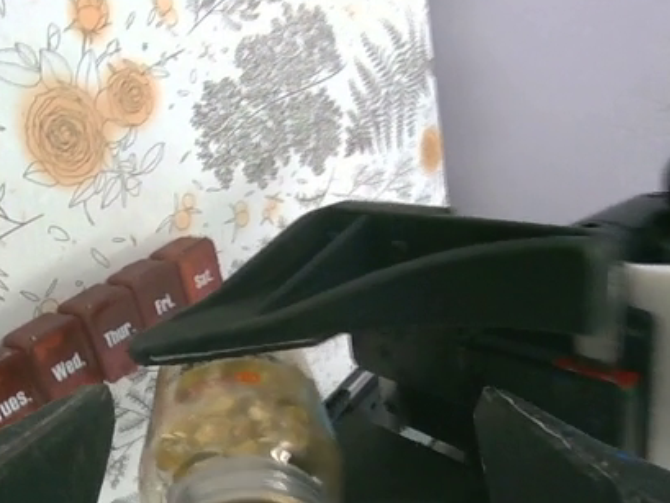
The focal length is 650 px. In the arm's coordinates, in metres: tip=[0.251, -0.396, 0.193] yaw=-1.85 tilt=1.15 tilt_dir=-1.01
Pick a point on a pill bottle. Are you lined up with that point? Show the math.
Pill bottle: pixel (241, 459)
Spot straight below the gripper: (243, 394)
Error right in the image ~ -0.021 m
Error up in the image ~ -0.008 m
Image right, in the arm's axes = (cos(yaw), sin(yaw)) = (cos(-1.85), sin(-1.85)) = (-0.276, -0.961)
Image up, in the arm's axes = (-sin(yaw), cos(yaw)) = (0.961, -0.276)
Move = error right * image right + error up * image up = -0.021 * (-0.276, -0.961) + (-0.008) * (0.961, -0.276) = (-0.002, 0.022) m
New position = tip + move = (0.251, -0.396) + (-0.002, 0.022) = (0.249, -0.374) m
Distance to move = sqrt((-0.002)**2 + 0.022**2) = 0.022 m
Lined up (within 0.02 m)? 0.022 >= 0.02, so no
